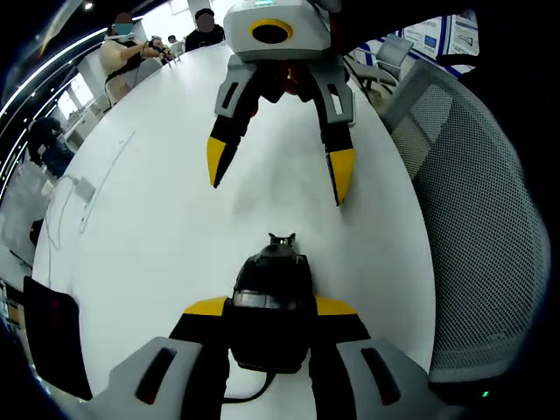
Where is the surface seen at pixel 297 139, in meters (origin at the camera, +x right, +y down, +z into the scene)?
(0.033, -0.109, 0.259)

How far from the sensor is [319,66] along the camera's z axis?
113 millimetres

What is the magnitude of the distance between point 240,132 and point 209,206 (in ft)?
0.331

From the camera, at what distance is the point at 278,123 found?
0.926ft

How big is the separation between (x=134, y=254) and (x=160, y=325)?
10.6cm

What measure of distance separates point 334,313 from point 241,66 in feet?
0.657

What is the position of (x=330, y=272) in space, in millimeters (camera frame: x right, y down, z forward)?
(55, 58, 170)

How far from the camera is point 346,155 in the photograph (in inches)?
5.43

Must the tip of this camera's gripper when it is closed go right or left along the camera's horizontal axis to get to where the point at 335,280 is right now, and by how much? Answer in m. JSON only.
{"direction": "right", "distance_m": 0.056}

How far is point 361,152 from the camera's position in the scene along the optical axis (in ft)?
0.779

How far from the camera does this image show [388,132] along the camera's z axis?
0.281 m

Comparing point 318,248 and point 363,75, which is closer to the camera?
point 318,248

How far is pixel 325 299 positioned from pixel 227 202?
16.0 cm

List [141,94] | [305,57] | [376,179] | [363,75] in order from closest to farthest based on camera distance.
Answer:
[305,57] < [376,179] < [141,94] < [363,75]

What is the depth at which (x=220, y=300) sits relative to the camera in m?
0.097

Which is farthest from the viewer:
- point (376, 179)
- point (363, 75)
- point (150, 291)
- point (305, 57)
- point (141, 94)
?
point (363, 75)

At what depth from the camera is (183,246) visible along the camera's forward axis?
0.644 feet

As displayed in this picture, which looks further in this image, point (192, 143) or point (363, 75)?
point (363, 75)

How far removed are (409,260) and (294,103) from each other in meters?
0.323

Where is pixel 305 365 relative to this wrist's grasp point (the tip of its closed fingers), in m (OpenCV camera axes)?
(0.024, 0.077, 0.007)

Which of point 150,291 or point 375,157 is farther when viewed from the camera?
point 375,157

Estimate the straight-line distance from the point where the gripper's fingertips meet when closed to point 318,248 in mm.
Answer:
82

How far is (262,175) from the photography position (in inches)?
9.12

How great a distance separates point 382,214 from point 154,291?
0.285 m

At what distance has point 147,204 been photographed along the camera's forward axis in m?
0.234

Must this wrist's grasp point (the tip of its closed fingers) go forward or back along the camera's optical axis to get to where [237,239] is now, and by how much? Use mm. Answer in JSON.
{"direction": "forward", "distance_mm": 79}

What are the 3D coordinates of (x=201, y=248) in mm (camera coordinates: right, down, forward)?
(-82, 39, 193)
